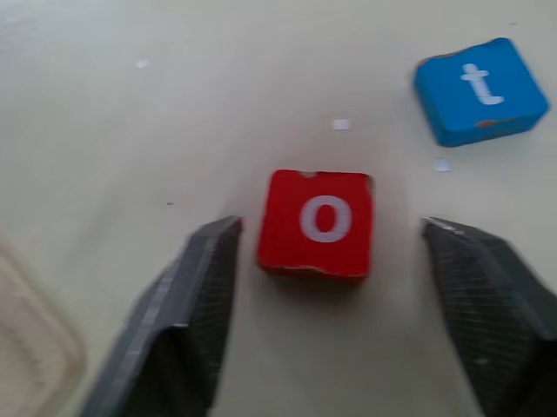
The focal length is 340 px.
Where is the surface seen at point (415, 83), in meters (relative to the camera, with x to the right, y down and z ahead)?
(0.049, -0.043, 0.118)

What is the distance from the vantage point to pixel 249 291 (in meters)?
0.097

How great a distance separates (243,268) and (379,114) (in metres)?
0.070

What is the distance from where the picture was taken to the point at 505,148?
10.8 centimetres

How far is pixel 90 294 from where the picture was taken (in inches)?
4.05

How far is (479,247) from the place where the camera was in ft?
0.240

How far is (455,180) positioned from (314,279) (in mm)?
54

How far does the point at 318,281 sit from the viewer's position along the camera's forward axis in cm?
9.6

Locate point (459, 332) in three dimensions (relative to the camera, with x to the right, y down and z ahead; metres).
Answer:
(0.042, 0.028, 0.077)

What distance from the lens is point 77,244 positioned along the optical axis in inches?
4.39

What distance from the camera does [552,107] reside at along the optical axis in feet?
0.365

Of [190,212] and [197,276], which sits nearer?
[197,276]

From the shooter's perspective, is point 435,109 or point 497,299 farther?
point 435,109

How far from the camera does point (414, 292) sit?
93mm

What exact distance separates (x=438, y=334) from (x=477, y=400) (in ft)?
0.058

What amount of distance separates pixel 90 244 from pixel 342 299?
8.1 centimetres

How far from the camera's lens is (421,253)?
97 mm

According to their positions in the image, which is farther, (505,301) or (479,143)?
(479,143)

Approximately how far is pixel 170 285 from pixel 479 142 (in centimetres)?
10.3

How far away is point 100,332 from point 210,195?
51 mm

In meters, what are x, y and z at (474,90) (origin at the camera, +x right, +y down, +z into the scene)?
(0.063, -0.037, 0.106)
